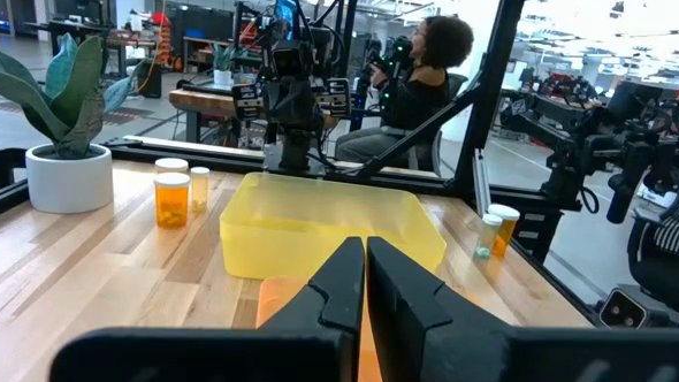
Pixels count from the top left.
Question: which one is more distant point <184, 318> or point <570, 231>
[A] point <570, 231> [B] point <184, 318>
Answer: A

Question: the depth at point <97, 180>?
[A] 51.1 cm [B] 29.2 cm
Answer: A

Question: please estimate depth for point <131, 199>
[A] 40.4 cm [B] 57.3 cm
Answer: B

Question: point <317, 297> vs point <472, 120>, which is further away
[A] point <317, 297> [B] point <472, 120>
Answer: B

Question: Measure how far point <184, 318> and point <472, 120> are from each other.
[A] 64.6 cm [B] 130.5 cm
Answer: A

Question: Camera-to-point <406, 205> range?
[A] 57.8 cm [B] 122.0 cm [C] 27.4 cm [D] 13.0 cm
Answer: A

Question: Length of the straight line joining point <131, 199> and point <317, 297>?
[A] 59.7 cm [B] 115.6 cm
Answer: A

